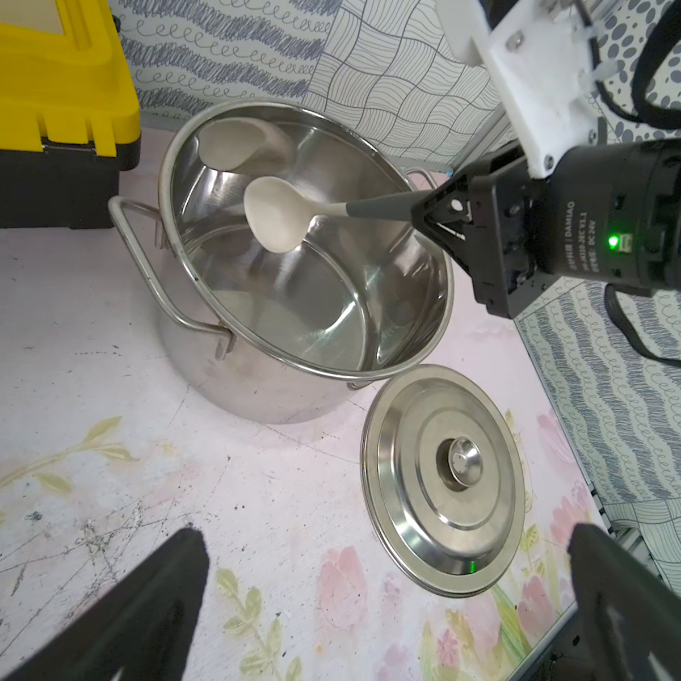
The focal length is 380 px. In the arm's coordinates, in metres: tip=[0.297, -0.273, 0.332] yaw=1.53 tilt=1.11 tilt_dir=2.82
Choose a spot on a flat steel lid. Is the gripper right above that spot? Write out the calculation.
Flat steel lid: pixel (446, 478)
Spot straight below the gripper: (205, 577)
Gap right in the image ≈ 0.255 m
Gap up in the image ≈ 0.102 m
Image right, in the arm's axes = (cos(yaw), sin(yaw)) = (cos(1.53), sin(1.53)) = (0.041, 0.999)
Image up, in the arm's axes = (-sin(yaw), cos(yaw)) = (-0.999, 0.041)
Move = gap right × image right + gap up × image up = 0.255 × (0.041, 0.999) + 0.102 × (-0.999, 0.041) = (-0.091, 0.259) m
Goal = tip + move = (0.297, -0.273) + (-0.091, 0.259) = (0.206, -0.014) m
Length of the move = √((-0.091)² + 0.259²) = 0.275 m
Lined up (within 0.02 m)? 0.275 ≥ 0.02, so no
